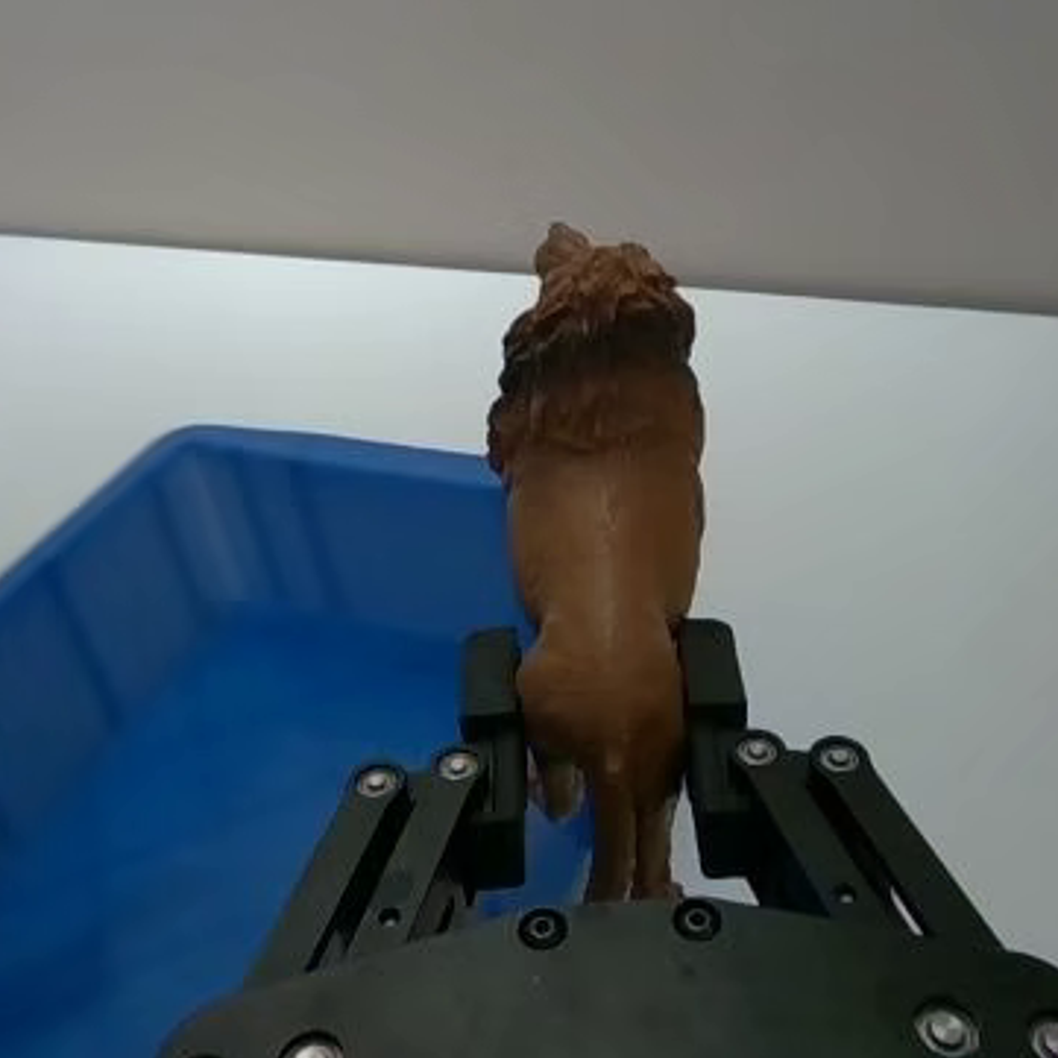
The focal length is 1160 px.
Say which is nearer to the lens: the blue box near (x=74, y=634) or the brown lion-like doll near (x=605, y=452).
The brown lion-like doll
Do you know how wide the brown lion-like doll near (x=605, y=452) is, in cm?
2.7 cm
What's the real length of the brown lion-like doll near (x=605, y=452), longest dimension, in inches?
3.1 in
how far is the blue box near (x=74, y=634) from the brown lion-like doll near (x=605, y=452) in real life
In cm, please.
24.3 cm
